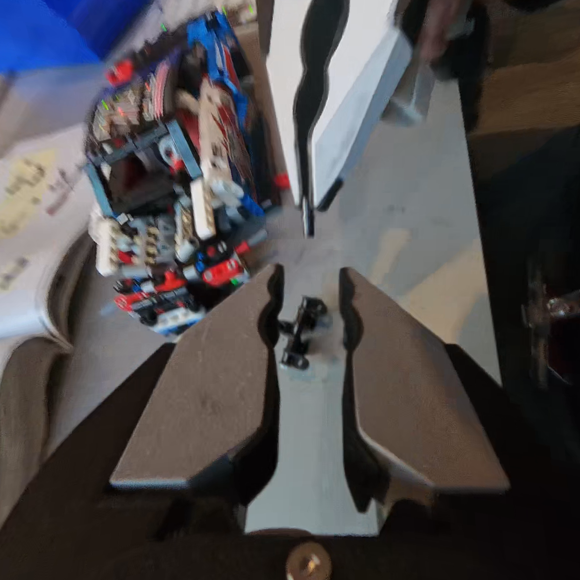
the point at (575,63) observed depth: 982 mm.
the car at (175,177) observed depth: 239 mm.
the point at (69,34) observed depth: 453 mm.
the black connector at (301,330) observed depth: 207 mm.
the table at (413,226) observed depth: 217 mm.
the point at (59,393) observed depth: 274 mm.
